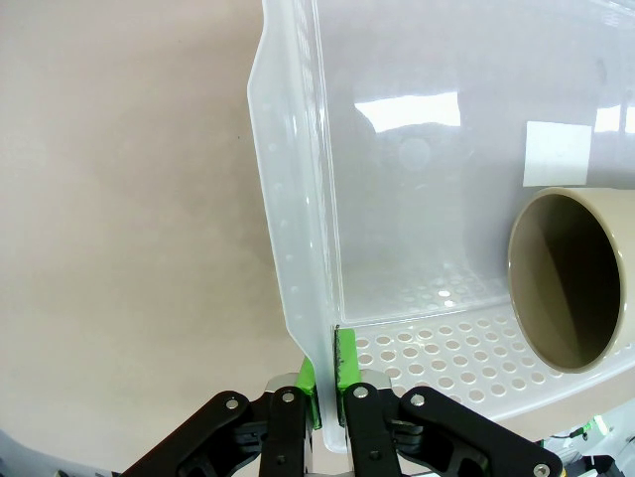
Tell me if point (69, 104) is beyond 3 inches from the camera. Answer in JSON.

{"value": true}

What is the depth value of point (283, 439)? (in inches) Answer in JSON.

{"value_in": 3.2}

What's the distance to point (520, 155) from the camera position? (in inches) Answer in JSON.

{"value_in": 6.4}

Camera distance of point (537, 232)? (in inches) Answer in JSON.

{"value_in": 6.9}

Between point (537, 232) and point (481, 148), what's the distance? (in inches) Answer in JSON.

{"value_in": 2.4}

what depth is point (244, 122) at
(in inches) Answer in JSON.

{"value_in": 6.0}

